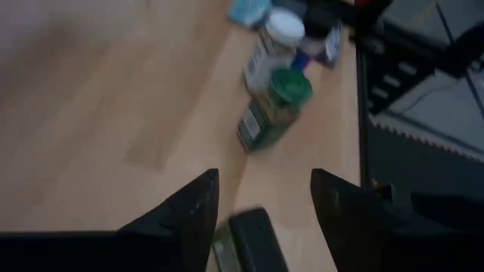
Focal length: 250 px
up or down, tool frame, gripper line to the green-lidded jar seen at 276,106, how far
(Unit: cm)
Up: 0.3 cm.
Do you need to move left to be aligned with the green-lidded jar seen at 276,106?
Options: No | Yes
No
